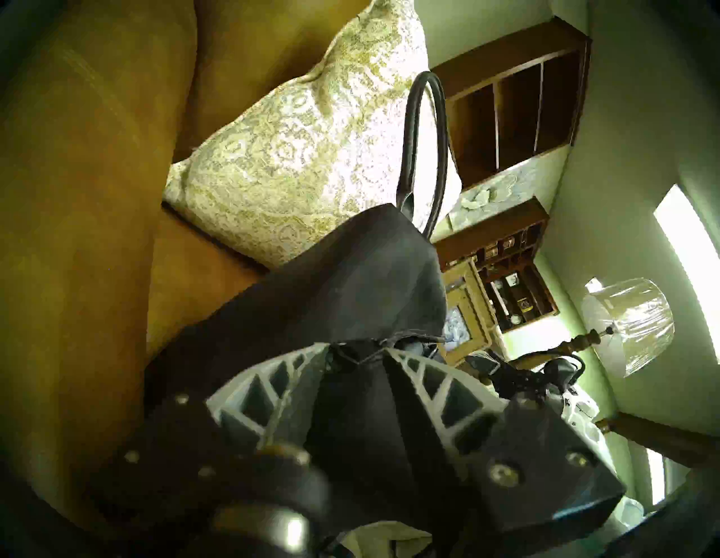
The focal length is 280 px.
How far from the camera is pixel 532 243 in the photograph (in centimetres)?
378.5

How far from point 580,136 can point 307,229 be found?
10.133 ft

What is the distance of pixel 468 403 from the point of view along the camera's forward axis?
8.5cm

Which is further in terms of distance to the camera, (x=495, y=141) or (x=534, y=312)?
(x=534, y=312)

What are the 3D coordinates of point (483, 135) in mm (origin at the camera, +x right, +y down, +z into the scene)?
(940, -1061, 1924)

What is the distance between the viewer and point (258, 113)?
1.025ft

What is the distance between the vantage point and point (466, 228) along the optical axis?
3.433 metres

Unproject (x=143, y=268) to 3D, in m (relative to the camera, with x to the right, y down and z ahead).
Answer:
(-0.147, -0.006, 0.171)

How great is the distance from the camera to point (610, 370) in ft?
3.161

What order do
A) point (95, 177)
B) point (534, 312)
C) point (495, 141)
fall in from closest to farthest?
point (95, 177) < point (495, 141) < point (534, 312)

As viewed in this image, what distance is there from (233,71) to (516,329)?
187.72 inches

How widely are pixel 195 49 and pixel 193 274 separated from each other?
0.327 m

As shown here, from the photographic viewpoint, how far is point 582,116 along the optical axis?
197.8 cm

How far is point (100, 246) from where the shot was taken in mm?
123

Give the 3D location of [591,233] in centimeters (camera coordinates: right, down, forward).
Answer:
(267.9, -50.1, 278.7)

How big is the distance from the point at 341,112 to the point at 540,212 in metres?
3.668

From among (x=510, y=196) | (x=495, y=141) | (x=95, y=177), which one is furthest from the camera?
(x=510, y=196)

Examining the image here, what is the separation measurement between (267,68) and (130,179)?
1.043ft

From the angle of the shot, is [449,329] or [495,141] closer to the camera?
[449,329]

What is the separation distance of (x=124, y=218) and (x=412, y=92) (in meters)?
0.273

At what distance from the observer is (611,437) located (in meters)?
3.176

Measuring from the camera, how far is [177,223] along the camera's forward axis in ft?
1.097

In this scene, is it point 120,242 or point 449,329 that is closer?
point 120,242
